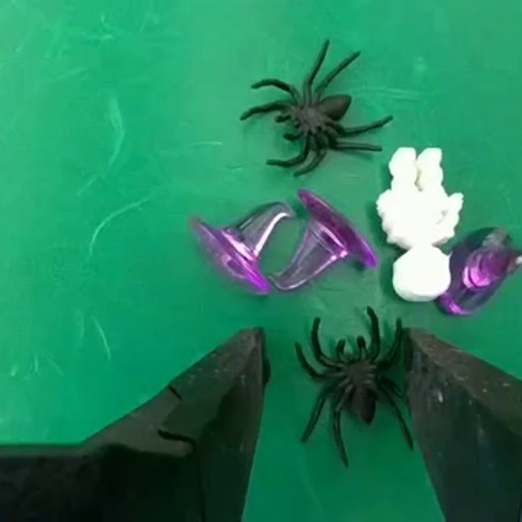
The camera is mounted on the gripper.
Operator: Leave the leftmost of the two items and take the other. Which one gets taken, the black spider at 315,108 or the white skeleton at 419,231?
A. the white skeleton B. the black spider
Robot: A
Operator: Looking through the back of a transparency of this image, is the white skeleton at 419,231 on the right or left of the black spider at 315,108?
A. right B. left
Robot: B
